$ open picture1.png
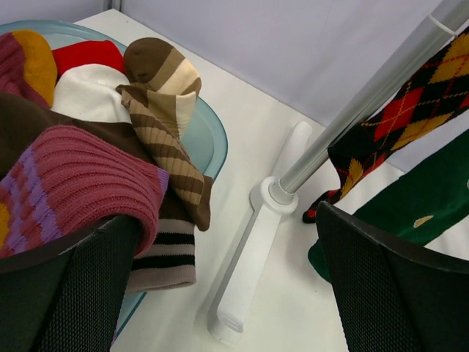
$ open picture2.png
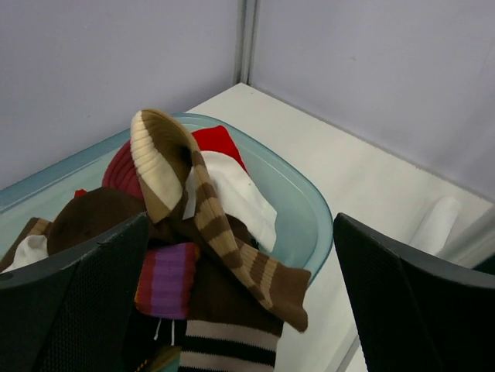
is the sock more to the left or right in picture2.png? Left.
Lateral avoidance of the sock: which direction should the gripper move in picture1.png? Left.
